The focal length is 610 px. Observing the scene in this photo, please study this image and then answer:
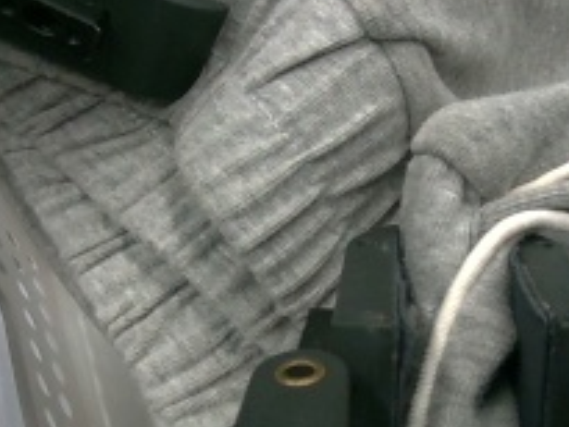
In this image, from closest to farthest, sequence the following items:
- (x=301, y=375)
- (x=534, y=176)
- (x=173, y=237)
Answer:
1. (x=301, y=375)
2. (x=534, y=176)
3. (x=173, y=237)

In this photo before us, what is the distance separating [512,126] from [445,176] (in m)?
0.013

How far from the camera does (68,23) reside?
4.31 inches

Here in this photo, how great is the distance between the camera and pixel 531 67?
100 millimetres

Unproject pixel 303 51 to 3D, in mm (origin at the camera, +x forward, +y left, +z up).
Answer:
(98, -4, 26)

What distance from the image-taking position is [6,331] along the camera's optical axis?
20.9 centimetres

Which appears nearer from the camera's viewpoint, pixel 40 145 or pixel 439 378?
pixel 439 378

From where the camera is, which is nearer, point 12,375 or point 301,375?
point 301,375

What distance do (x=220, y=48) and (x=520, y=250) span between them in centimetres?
7.3

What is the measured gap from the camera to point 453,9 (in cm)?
9.6

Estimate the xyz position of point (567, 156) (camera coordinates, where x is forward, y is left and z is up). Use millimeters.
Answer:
(89, -44, 9)

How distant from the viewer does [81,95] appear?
0.467 ft

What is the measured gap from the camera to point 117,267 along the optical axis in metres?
0.147

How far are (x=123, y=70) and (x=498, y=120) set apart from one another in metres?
0.068

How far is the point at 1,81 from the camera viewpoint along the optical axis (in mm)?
141

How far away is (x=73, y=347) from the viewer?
26.0 centimetres

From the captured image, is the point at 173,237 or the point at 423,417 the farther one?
the point at 173,237

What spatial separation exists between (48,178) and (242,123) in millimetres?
63

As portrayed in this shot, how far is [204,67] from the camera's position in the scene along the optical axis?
0.419ft

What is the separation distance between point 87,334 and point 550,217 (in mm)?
222

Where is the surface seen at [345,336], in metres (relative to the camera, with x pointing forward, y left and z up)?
(0.071, -0.007, -0.015)

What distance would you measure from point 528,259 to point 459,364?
19 mm

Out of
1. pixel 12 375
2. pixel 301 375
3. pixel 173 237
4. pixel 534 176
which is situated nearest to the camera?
pixel 301 375
